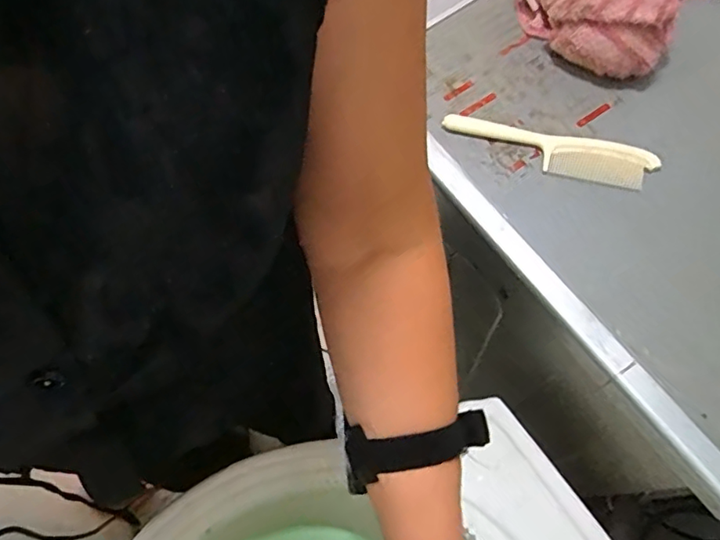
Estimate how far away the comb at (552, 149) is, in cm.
52.6
